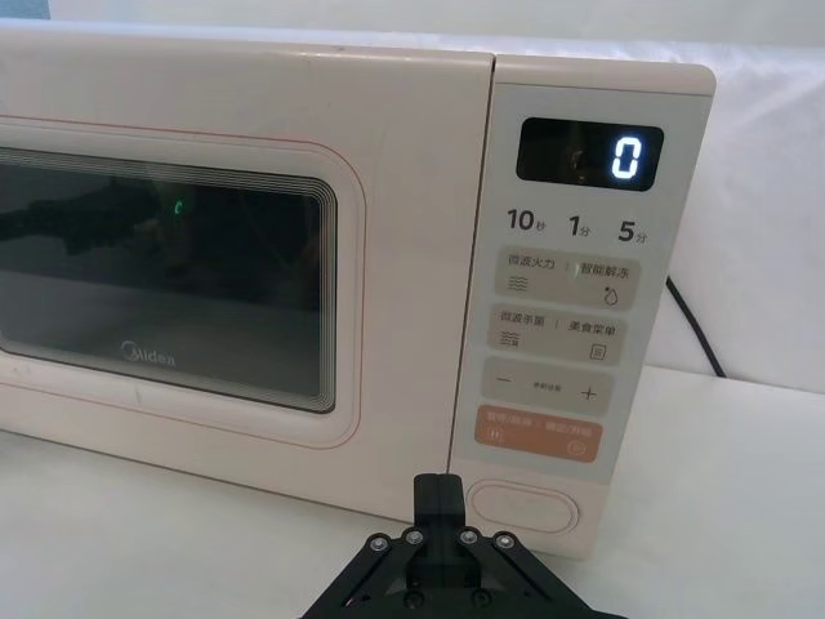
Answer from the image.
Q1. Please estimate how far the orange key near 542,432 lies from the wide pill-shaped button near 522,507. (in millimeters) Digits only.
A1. 46

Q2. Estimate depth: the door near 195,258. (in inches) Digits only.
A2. 10.0

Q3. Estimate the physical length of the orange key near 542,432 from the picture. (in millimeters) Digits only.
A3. 58

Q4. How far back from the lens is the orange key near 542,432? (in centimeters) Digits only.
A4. 23.9

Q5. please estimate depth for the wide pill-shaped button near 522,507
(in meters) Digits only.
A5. 0.257

